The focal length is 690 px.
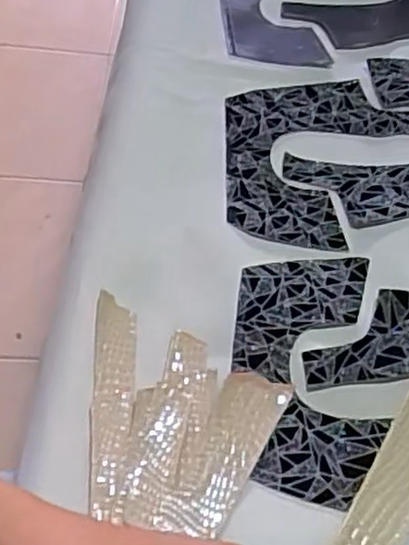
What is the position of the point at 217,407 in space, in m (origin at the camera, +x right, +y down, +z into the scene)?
(0.010, 0.089, 0.472)

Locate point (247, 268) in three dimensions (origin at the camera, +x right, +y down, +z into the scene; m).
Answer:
(0.033, -0.003, 0.527)

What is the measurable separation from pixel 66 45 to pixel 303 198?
1.273 metres

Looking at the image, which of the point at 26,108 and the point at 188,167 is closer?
the point at 188,167

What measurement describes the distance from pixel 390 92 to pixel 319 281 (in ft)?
0.709

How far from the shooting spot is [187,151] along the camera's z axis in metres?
0.600

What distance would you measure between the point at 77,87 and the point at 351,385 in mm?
1281

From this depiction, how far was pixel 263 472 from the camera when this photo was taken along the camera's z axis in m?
0.453

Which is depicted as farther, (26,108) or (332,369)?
(26,108)

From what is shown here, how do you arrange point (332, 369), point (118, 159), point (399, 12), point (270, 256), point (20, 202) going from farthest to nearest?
1. point (20, 202)
2. point (399, 12)
3. point (118, 159)
4. point (270, 256)
5. point (332, 369)

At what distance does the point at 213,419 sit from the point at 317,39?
0.400 metres

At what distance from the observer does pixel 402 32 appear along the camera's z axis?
0.657 m

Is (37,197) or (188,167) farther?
(37,197)

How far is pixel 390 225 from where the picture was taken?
0.547 metres

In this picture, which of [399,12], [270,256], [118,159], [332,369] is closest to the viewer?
[332,369]

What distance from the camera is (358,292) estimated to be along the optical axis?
51.7 centimetres

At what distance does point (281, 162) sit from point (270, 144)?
0.077 feet

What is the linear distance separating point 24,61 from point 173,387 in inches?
54.30

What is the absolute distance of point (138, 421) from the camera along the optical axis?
1.540ft

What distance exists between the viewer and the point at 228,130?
605 millimetres

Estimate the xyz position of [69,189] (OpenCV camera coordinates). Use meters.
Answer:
(-0.274, -0.173, 1.454)

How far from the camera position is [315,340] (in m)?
0.495

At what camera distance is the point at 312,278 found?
20.63 inches
